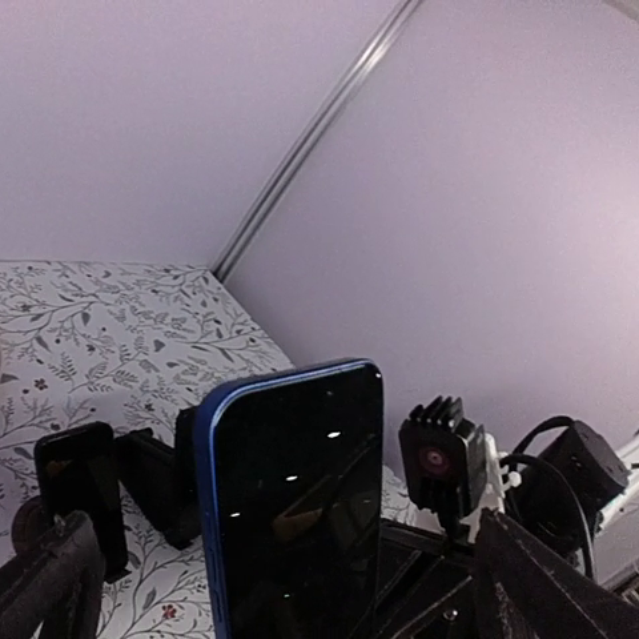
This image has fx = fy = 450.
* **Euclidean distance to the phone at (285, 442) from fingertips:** 3 centimeters
